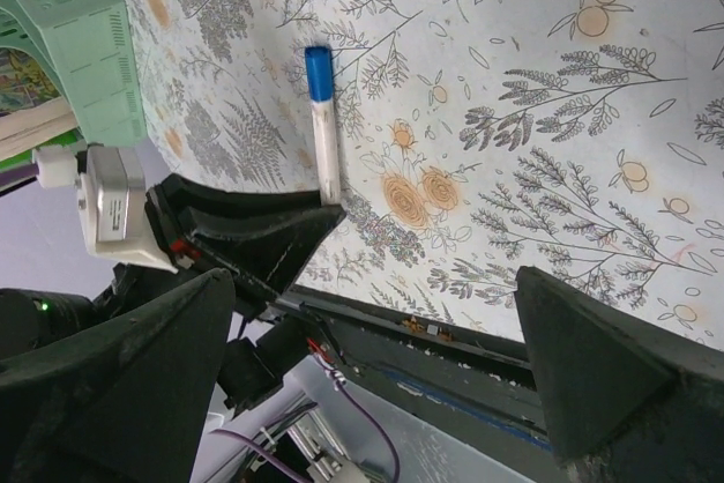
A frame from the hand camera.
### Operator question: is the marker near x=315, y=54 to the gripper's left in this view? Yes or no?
yes

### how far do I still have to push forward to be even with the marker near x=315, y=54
approximately 18.3 cm

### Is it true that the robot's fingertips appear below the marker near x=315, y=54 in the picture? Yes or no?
yes

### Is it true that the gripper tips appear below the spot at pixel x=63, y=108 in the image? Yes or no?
yes

